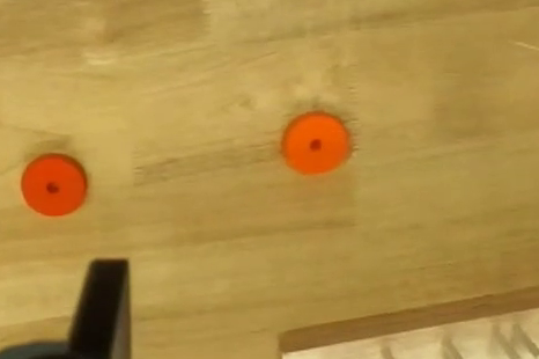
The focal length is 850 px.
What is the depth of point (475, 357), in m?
0.56
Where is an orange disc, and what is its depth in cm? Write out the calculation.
Pixel: (56, 185)
Opposite edges: (21, 185), (86, 185)
Span in pixels = 86 − 21 = 65 px
Real span ≈ 3.7 cm
Distance from the camera = focal length × real span ÷ span in pixels = 850 × 3.7 ÷ 65 = 48.4 cm
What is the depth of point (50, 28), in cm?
46.9
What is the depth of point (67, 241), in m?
0.51
